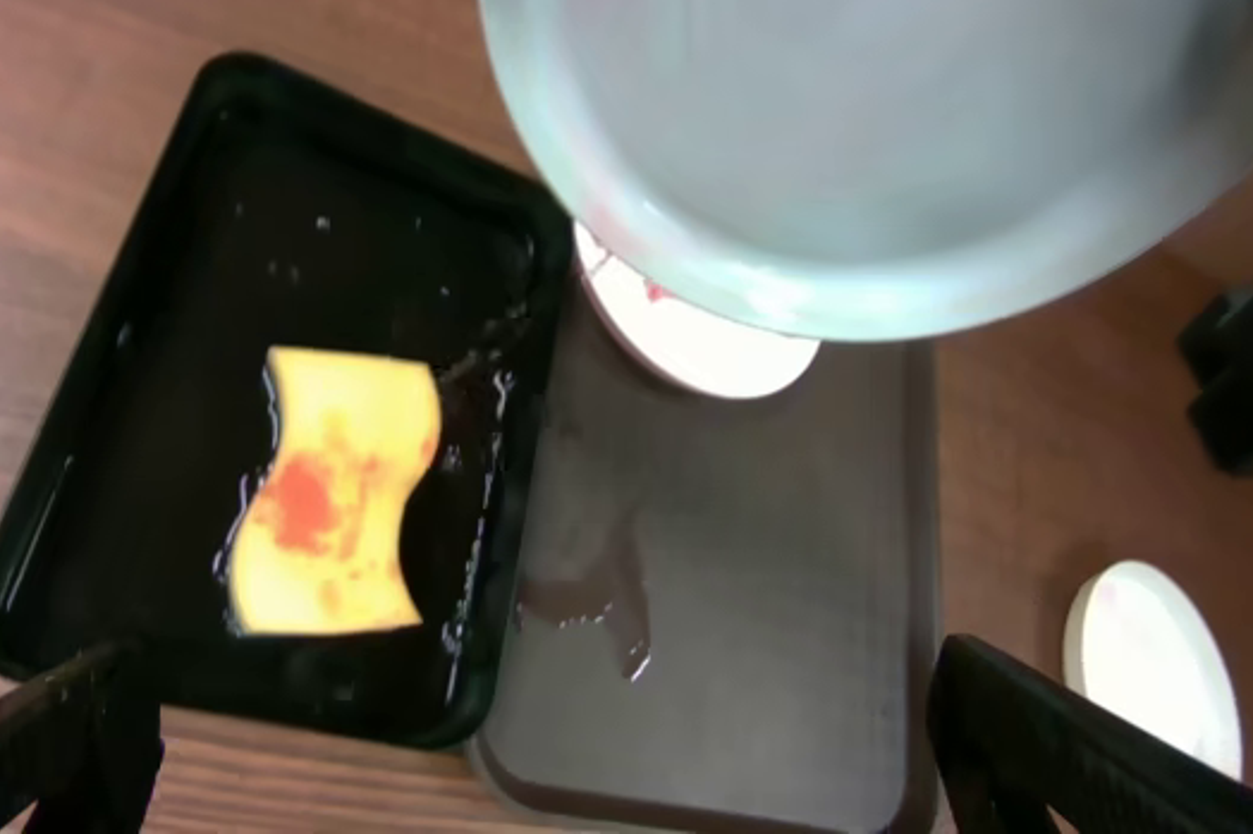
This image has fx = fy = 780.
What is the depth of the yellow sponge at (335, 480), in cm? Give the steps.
Real span ≈ 11.3 cm
Edge pixels: (320, 633), (349, 355)
Apparent span = √((349 - 320)² + (633 - 355)²) = 280 px
Depth = focal length · real span / apparent span = 780 · 11.3 / 280 = 31.5 cm
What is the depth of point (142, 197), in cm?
30.8
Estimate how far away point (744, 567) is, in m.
0.432
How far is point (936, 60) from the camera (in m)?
0.192
